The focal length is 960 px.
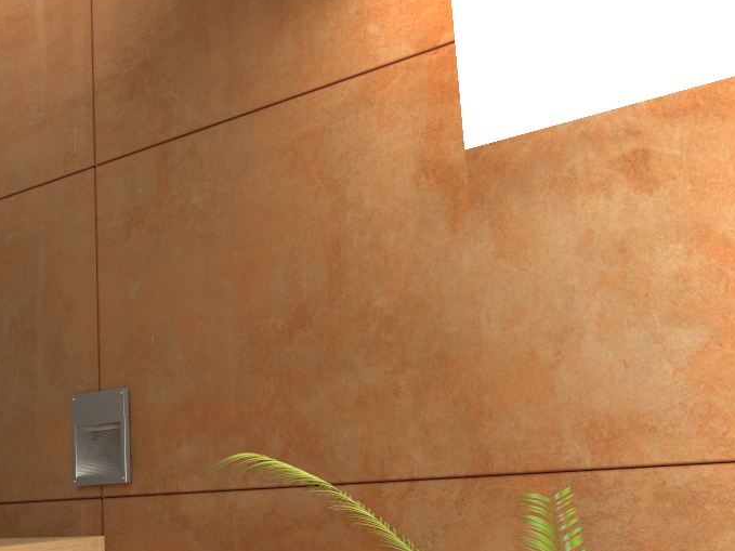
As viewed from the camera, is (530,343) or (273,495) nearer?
(530,343)

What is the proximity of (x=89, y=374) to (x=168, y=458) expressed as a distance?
0.40 m

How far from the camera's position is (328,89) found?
2.39m

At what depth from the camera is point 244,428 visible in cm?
239

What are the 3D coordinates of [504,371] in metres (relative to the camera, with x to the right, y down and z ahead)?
(0.29, 0.20, 2.03)

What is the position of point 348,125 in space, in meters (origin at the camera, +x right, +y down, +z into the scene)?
(-0.05, -0.36, 2.34)

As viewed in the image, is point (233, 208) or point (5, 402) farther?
point (5, 402)

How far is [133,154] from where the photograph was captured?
2.75 metres

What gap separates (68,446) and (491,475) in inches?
53.2

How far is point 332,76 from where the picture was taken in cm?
239

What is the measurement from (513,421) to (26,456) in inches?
62.8

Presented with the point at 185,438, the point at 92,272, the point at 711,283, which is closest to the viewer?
the point at 711,283

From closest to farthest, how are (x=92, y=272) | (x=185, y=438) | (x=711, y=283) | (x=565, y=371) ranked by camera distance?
(x=711, y=283), (x=565, y=371), (x=185, y=438), (x=92, y=272)

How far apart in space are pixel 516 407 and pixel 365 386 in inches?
14.9

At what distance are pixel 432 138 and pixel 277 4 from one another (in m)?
0.63

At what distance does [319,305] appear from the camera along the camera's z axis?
2.32 meters

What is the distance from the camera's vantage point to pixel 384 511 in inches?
84.3

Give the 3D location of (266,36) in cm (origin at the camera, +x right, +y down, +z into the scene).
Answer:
(-26, -62, 253)

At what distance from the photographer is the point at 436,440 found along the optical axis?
82.5 inches

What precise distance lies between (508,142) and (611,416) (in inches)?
24.6

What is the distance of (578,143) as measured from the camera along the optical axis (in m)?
2.01

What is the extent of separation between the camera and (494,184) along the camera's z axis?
2.11 metres
